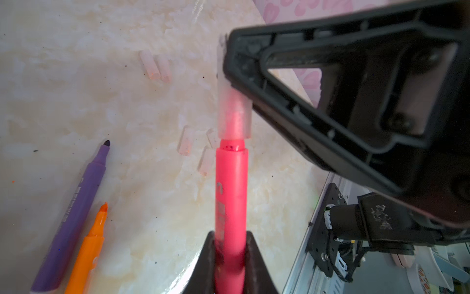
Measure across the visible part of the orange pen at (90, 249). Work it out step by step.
True size ~ 1.5 cm
Opposite edges: (81, 246), (99, 253)
Size in pixels = sqrt((99 - 81)**2 + (253 - 246)**2) = 19 px
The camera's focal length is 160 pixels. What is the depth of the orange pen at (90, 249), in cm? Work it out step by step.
Distance = focal length * true size / size in pixels = 160 * 1.5 / 19 = 12.6 cm
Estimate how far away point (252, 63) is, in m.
0.062
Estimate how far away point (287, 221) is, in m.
0.301
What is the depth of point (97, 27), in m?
0.215
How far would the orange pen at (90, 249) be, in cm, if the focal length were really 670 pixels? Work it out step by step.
Distance = focal length * true size / size in pixels = 670 * 1.5 / 19 = 52.9 cm
